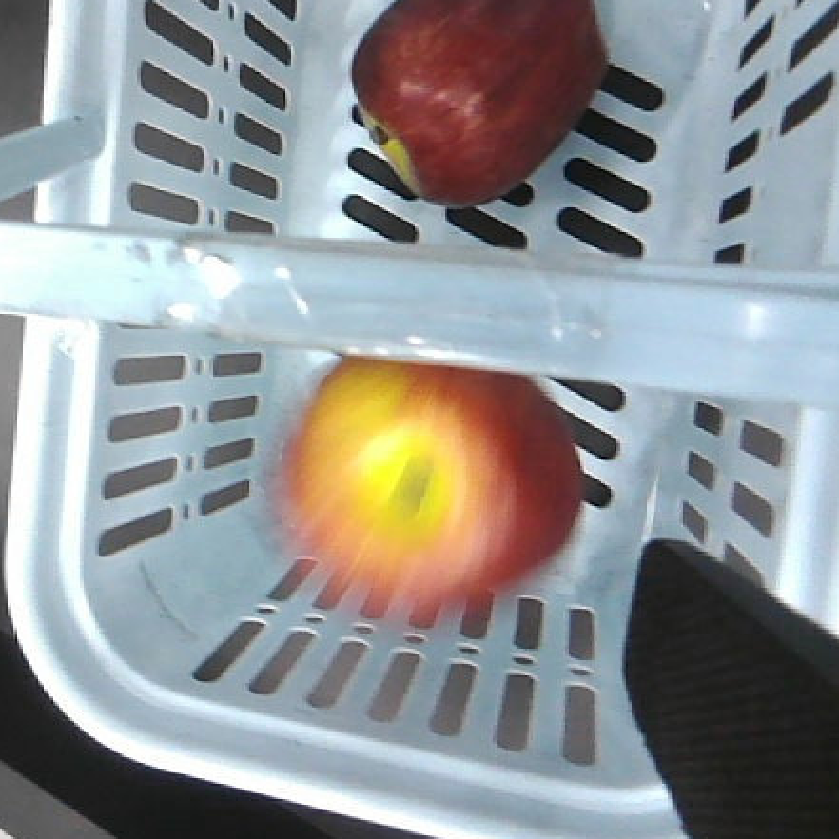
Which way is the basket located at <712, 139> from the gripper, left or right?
Right

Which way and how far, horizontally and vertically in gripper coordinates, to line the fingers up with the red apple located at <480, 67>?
5.9 centimeters right, 5.6 centimeters up

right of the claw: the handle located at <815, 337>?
Yes

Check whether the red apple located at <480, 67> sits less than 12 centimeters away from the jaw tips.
No

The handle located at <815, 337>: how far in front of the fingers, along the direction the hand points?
0.5 centimeters

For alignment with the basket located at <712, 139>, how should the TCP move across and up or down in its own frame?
14.6 centimeters right, 3.0 centimeters up

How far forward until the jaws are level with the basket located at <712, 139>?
23.6 centimeters

